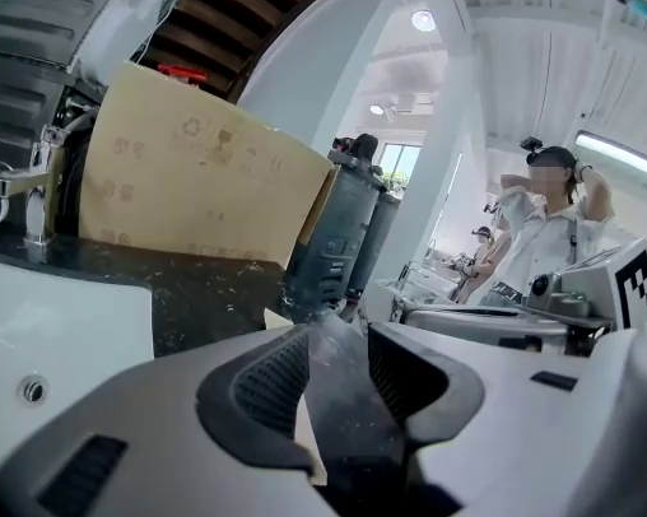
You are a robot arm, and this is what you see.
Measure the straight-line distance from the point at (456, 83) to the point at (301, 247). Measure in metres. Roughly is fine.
1.64 m
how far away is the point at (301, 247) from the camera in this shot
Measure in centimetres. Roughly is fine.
100 cm
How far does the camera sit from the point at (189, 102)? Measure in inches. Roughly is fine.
9 in
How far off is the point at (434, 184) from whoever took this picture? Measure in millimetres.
1051 mm
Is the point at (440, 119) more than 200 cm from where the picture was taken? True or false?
False
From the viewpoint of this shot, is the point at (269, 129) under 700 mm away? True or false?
True
